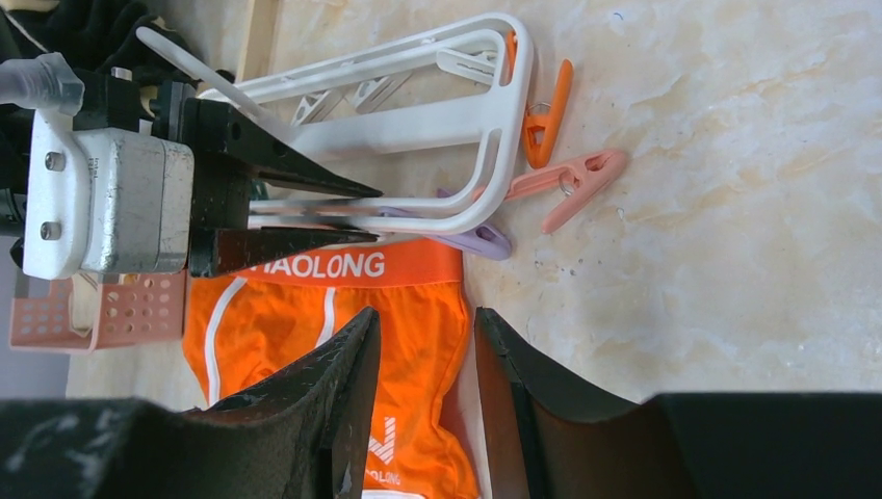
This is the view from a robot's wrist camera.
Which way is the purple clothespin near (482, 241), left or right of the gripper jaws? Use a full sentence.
To grasp the purple clothespin near (482, 241), the jaws have to slide right.

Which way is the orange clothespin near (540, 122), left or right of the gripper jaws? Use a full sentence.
To grasp the orange clothespin near (540, 122), the jaws have to slide right.

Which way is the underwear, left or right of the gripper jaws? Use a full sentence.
To grasp the underwear, the jaws have to slide left.

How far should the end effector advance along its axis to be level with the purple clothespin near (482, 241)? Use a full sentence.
Depth-wise, along the approach, the purple clothespin near (482, 241) lies in front of the fingers by 8.7 cm.

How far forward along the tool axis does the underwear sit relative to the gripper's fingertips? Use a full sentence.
Looking down the gripper's axis, the fingertips are behind the underwear by 11.7 cm.

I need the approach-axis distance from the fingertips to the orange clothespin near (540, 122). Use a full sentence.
The gripper's remaining advance to be level with the orange clothespin near (540, 122) is 13.3 cm.

